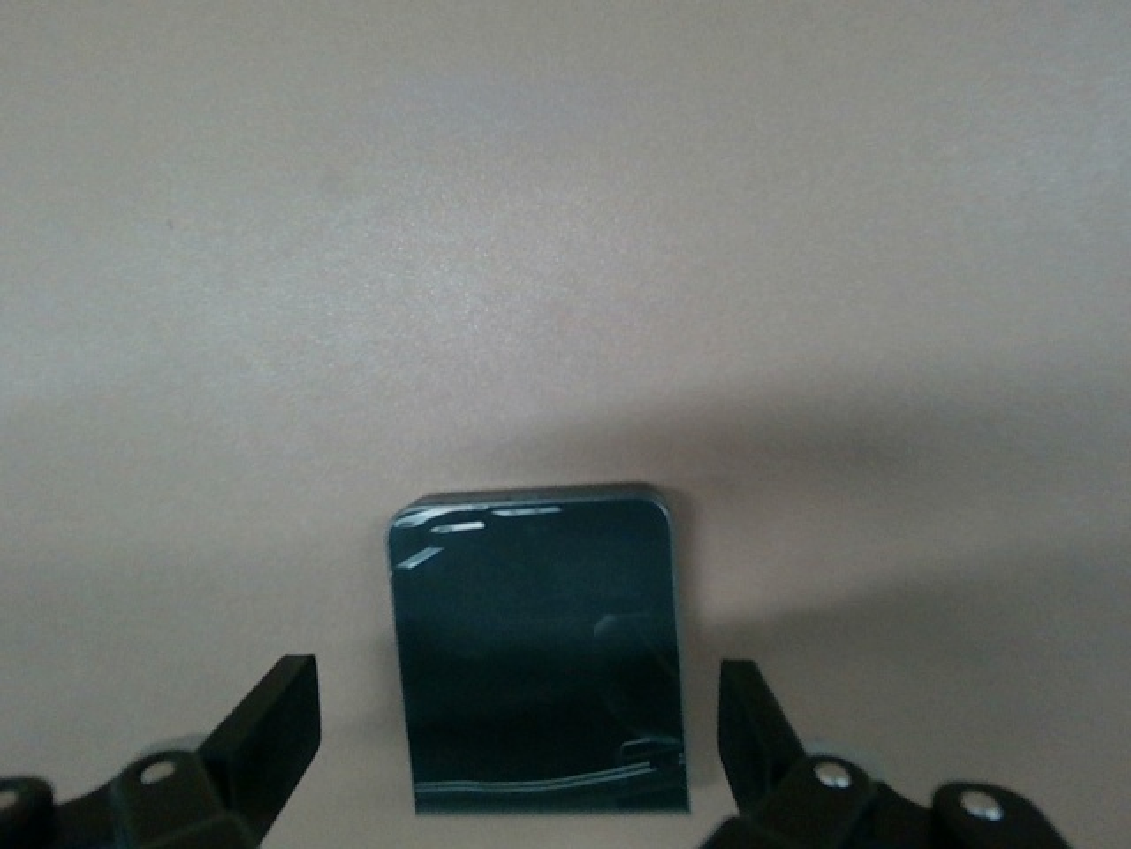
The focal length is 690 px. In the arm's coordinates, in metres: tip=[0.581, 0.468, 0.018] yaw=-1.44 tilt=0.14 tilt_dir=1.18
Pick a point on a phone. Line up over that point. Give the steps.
Phone: pixel (536, 596)
Where the gripper would land: (532, 659)
Error right in the image ≈ 0.001 m
Error up in the image ≈ 0.017 m
Image right, in the arm's axes = (cos(yaw), sin(yaw)) = (cos(-1.44), sin(-1.44)) = (0.130, -0.991)
Image up, in the arm's axes = (-sin(yaw), cos(yaw)) = (0.991, 0.130)
Move = error right * image right + error up * image up = 0.001 * (0.130, -0.991) + 0.017 * (0.991, 0.130) = (0.017, 0.001) m
Target = tip + move = (0.581, 0.468) + (0.017, 0.001) = (0.598, 0.469) m
Distance to move = sqrt(0.017^2 + 0.001^2) = 0.017 m
Lined up to begin with (within 0.02 m)? 0.017 < 0.02, so yes
